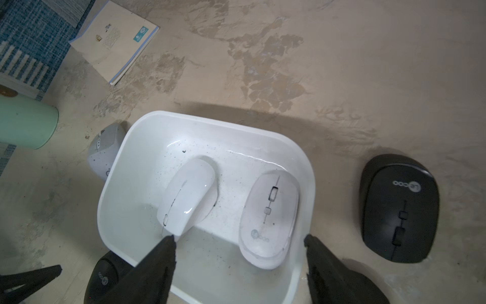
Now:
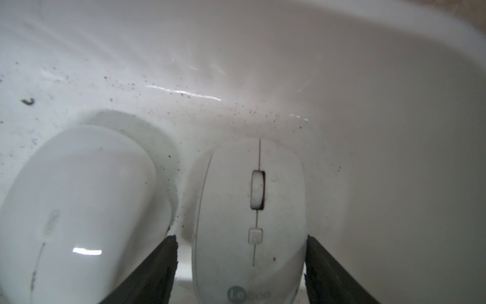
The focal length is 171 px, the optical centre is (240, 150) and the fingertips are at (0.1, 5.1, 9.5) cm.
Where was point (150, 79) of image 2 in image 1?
[221, 146]
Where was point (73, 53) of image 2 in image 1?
[200, 137]
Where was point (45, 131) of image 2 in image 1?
[185, 161]
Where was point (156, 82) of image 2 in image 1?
[222, 147]
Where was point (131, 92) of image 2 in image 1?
[214, 150]
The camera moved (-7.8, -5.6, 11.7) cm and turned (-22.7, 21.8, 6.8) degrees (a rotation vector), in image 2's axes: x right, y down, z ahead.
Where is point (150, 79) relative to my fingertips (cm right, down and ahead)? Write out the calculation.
In image 1: (221, 146)
Lens distortion: small, but non-square pixels can throw off triangulation
Estimated depth: about 9.2 cm
Right of the camera: about -4.8 cm
Down from the camera: about -3.6 cm
From the fingertips = (right, down, depth) - fingertips = (-4.8, -3.6, 9.2) - (0.1, 5.1, 9.5) = (-4.9, -8.7, -0.3) cm
Between the fingers? no
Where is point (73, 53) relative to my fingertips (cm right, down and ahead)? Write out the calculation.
In image 1: (200, 137)
Lens distortion: small, but non-square pixels can throw off triangulation
Estimated depth: about 8.7 cm
Right of the camera: about -8.6 cm
Down from the camera: about -4.6 cm
From the fingertips = (right, down, depth) - fingertips = (-8.6, -4.6, 8.7) - (0.1, 5.1, 9.5) = (-8.7, -9.7, -0.8) cm
Between the fingers? no
